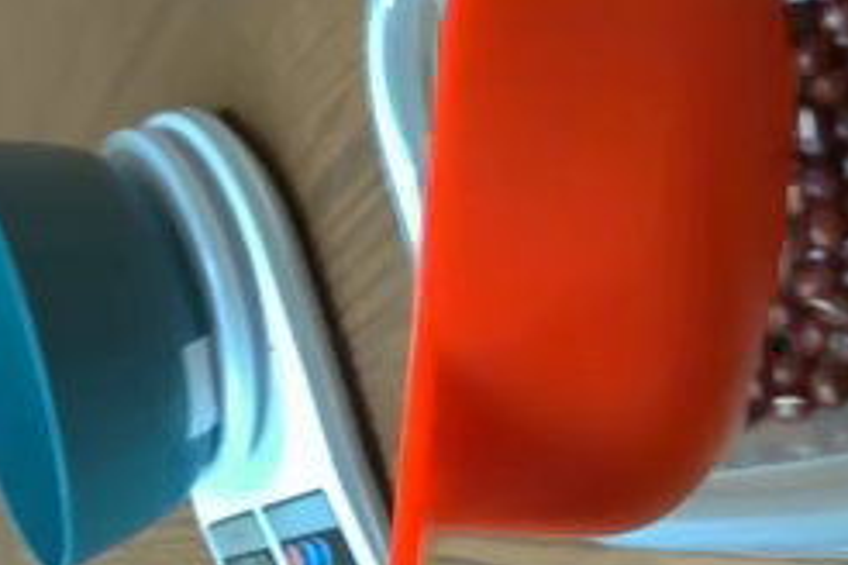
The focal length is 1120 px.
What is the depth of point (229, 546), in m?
0.49
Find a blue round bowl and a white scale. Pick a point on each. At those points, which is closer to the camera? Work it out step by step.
Blue round bowl: at (74, 311), depth ~ 35.2 cm
White scale: at (287, 494), depth ~ 42.2 cm
Depths: 35.2 < 42.2
Closer to the camera: blue round bowl
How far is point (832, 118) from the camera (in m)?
0.17
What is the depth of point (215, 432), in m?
0.41
